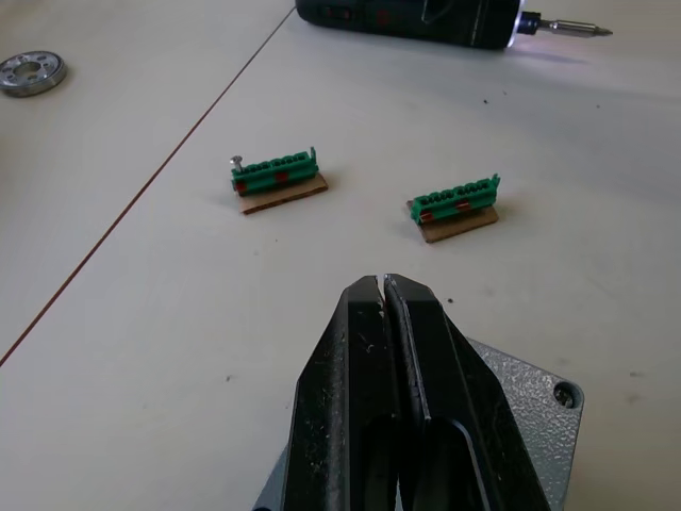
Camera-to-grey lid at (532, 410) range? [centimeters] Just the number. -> 12.3
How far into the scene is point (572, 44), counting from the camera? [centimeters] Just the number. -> 32.4
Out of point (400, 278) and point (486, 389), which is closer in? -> point (486, 389)
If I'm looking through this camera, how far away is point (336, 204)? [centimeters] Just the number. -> 23.6
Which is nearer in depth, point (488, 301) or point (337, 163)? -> point (488, 301)
